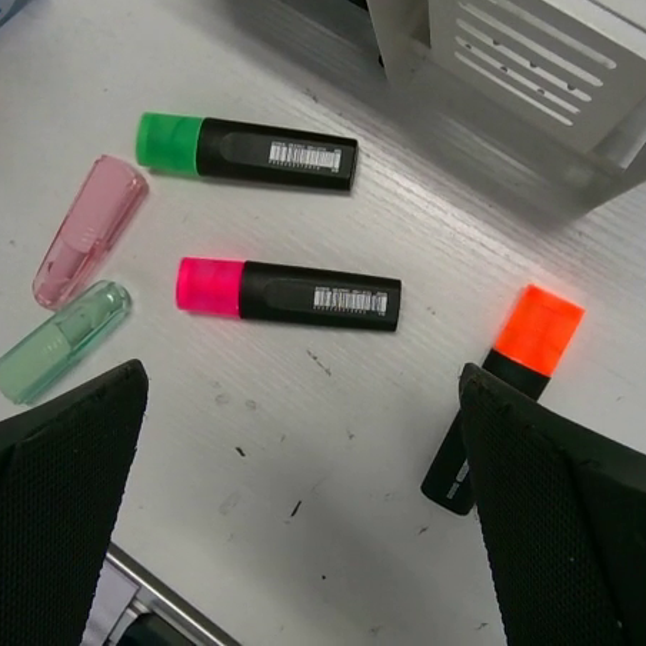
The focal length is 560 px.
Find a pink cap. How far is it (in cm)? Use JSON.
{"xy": [207, 285], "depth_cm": 26.1}
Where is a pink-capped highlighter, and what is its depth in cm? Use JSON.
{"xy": [113, 192], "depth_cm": 27.4}
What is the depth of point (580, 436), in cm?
9.5
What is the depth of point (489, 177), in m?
0.251
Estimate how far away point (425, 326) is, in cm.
25.9
